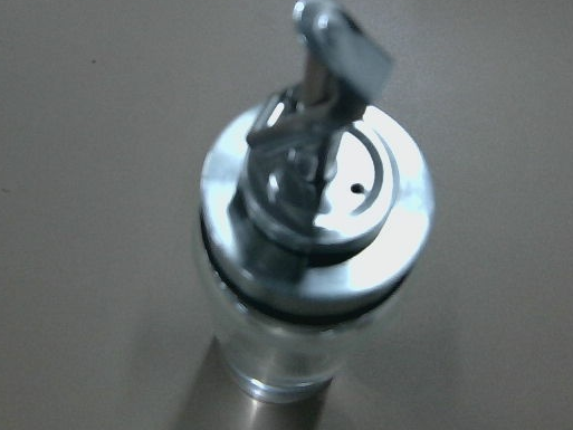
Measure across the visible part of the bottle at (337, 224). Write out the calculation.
Physical span: about 5.0 cm
Edge pixels: (210, 150), (410, 267)
Span in pixels = sqrt((410 - 210)^2 + (267 - 150)^2) = 232 px
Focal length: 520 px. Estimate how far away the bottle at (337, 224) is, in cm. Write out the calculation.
Depth = focal length * physical span / span in pixels = 520 * 5.0 / 232 = 11.2 cm
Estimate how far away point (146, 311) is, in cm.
25.8
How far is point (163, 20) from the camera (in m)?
0.341
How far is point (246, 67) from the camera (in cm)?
32.7
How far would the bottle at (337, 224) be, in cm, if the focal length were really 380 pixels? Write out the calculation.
Depth = focal length * physical span / span in pixels = 380 * 5.0 / 232 = 8.2 cm
